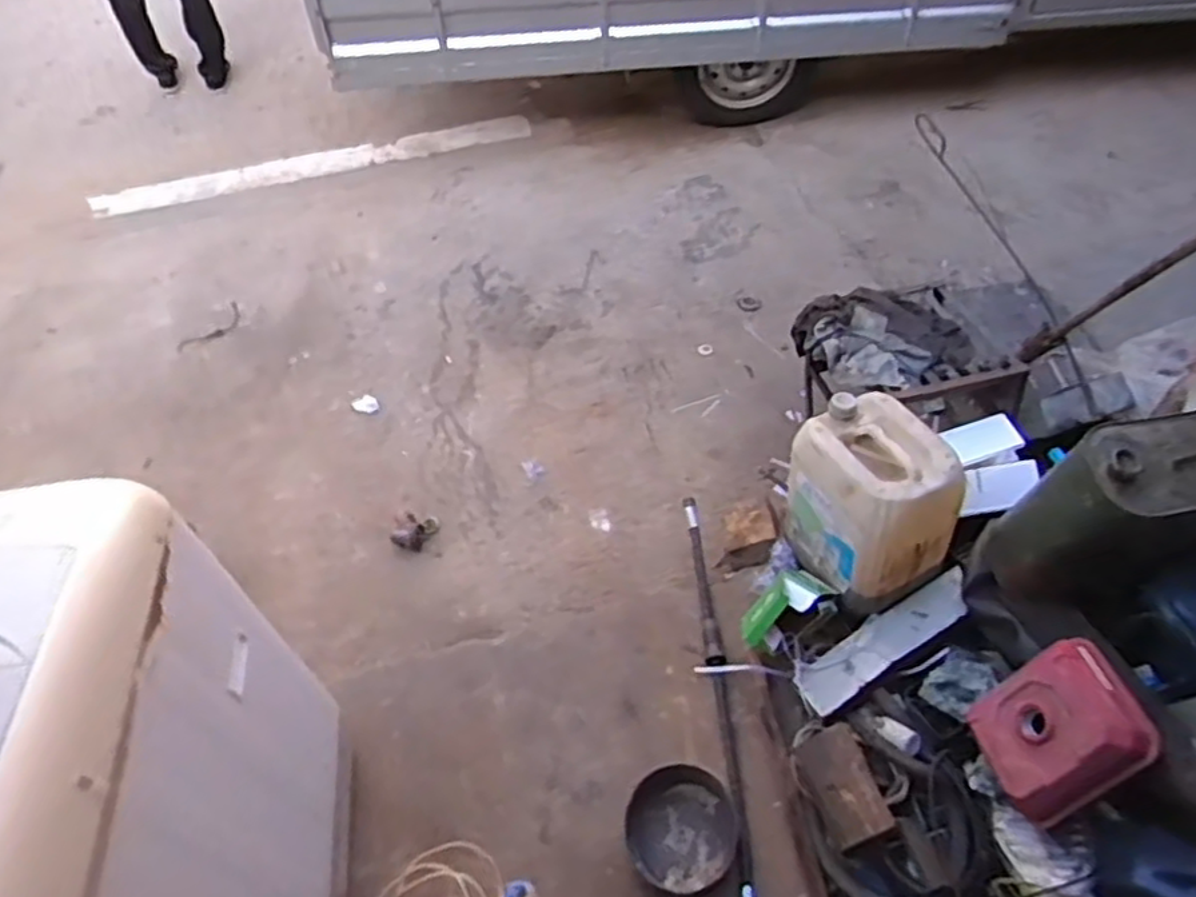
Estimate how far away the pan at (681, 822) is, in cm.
141.8
